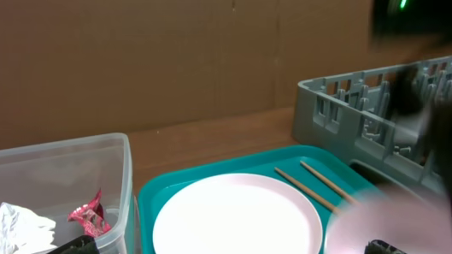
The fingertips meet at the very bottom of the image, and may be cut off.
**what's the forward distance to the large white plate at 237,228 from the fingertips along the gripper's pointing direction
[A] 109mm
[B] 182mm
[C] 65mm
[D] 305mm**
[B]

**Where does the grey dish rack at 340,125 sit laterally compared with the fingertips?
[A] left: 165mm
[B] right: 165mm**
[B]

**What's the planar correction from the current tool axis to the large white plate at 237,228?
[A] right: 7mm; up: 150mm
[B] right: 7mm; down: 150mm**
[B]

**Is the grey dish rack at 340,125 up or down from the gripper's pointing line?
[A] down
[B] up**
[A]

